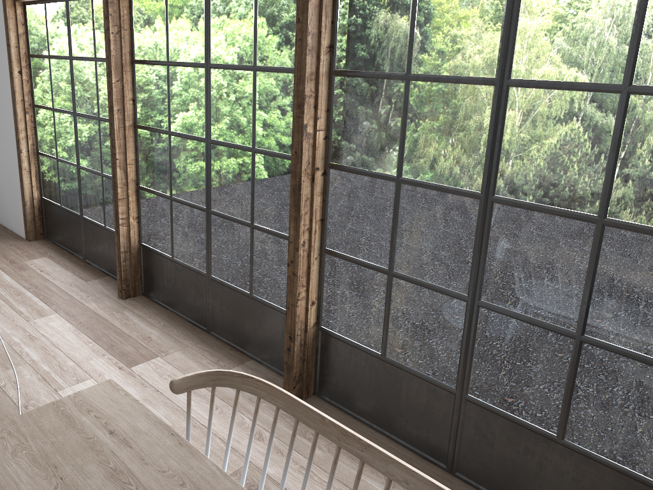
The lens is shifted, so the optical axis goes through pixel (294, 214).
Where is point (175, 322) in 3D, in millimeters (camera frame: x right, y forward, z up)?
(-809, 3842, -734)

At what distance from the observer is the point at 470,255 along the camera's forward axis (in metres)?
2.26

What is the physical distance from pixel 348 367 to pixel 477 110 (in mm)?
1431

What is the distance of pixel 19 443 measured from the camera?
151 cm

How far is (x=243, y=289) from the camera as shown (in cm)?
336

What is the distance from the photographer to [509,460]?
2291 millimetres

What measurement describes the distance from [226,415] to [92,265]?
243cm

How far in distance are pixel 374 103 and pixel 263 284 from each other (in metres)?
1.28

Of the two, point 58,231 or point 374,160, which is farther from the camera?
point 58,231

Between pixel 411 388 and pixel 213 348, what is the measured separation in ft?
4.58

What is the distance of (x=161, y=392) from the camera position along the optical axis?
3.05m

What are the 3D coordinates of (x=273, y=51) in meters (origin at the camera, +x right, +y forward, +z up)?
(-0.10, 2.85, 0.82)

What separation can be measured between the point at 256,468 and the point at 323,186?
1.33 meters

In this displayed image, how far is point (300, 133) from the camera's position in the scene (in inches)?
103

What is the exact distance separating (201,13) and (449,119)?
169cm

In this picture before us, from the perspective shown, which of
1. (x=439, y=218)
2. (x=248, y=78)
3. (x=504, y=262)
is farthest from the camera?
(x=248, y=78)

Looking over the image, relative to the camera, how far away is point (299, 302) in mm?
2835

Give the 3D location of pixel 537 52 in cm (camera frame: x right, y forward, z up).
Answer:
(84, 195, 56)

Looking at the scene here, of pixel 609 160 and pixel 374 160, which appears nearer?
pixel 609 160

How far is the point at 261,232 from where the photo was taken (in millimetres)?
3155

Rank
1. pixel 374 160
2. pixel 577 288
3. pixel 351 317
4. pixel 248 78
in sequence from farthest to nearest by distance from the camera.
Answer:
1. pixel 248 78
2. pixel 351 317
3. pixel 374 160
4. pixel 577 288

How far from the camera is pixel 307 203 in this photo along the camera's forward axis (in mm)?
2716

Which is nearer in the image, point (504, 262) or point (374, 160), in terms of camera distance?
point (504, 262)
